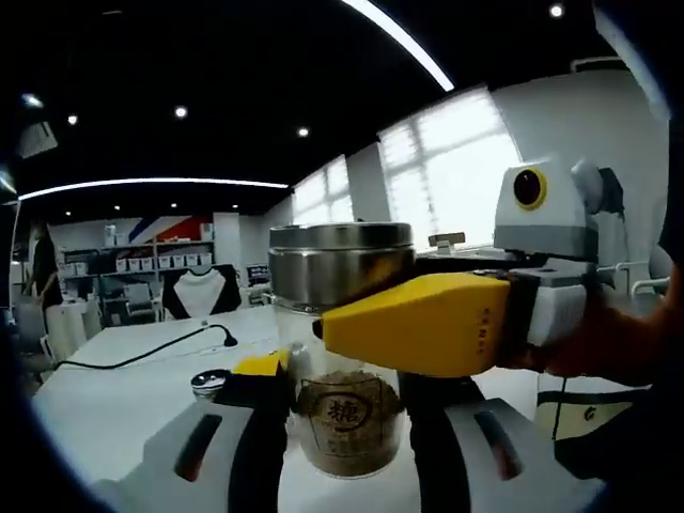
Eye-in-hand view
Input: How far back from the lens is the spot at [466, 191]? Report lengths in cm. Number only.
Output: 207.1
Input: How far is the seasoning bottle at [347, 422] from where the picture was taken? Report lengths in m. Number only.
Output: 0.070
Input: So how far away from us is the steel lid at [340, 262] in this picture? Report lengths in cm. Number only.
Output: 6.4
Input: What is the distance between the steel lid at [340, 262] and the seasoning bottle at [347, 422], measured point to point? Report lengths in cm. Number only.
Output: 6.4
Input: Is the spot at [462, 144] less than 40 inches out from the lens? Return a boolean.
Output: False
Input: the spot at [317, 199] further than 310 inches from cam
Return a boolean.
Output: False
